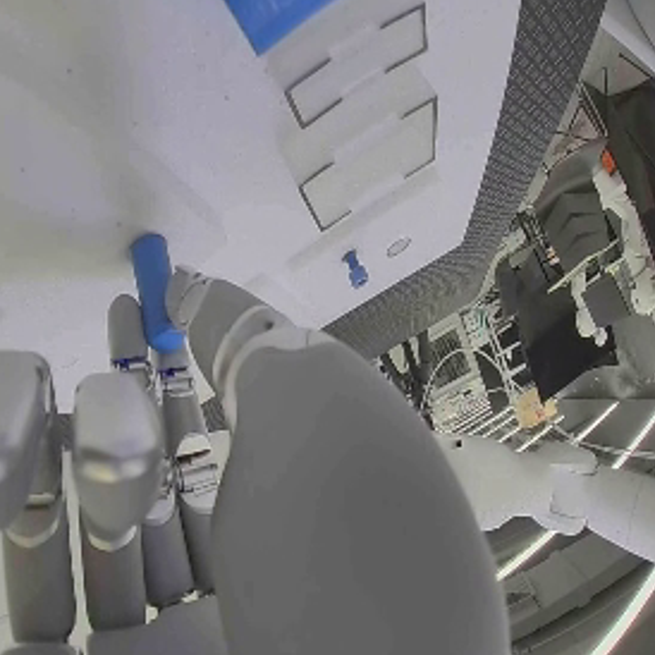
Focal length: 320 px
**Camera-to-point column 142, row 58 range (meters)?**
Its depth is about 0.077 m.

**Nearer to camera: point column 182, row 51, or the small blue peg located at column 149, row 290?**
Point column 182, row 51 is closest.

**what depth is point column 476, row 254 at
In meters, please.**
That's 0.422 m.

